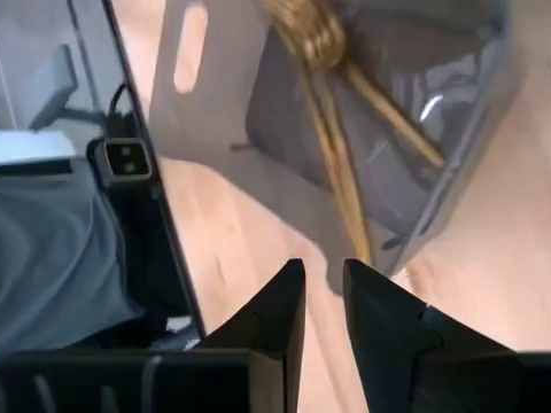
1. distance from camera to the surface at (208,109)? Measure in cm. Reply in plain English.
The surface at (208,109) lies at roughly 34.0 cm from the camera.
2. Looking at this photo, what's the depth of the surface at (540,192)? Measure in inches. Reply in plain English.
The distance between the lens and the surface at (540,192) is 6.8 in.
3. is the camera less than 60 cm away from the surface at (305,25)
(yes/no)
yes
